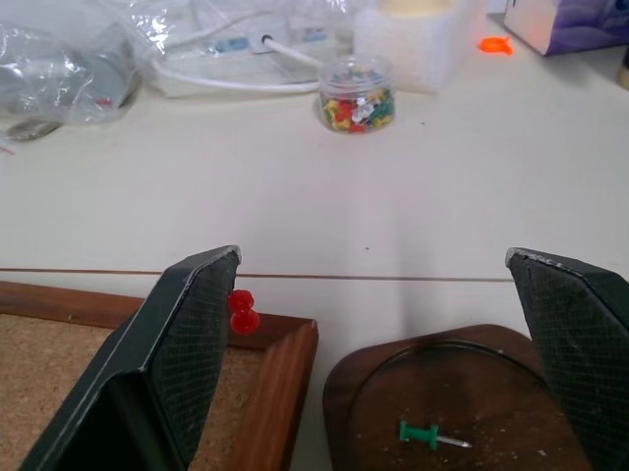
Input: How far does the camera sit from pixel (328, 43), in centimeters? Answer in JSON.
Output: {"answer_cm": 33.7}
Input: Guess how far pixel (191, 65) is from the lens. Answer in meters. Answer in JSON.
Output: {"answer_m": 0.359}
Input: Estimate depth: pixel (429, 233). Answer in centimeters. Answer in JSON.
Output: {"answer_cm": 21.4}
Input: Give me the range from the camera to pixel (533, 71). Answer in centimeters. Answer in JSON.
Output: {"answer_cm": 35.2}
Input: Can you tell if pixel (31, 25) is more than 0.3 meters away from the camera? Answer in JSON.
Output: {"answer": true}
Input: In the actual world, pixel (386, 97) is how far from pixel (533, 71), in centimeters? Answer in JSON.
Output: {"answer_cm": 16.4}
